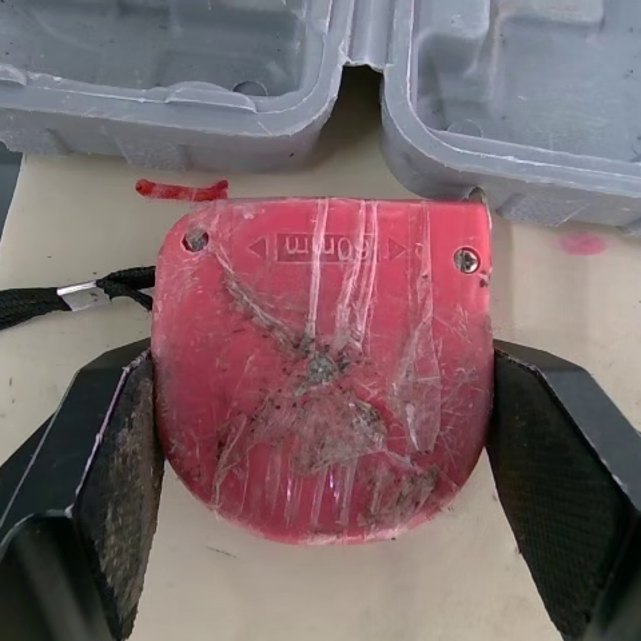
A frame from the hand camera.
width of the red tape measure in scene: 57 millimetres
